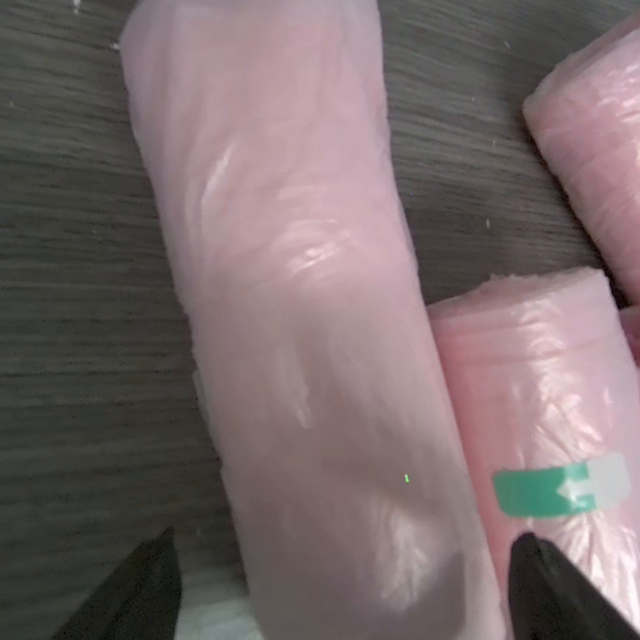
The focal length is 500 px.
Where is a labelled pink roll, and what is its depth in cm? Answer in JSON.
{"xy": [253, 33], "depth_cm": 8.9}
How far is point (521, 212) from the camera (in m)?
0.169
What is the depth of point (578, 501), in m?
0.107
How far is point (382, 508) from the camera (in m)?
0.093
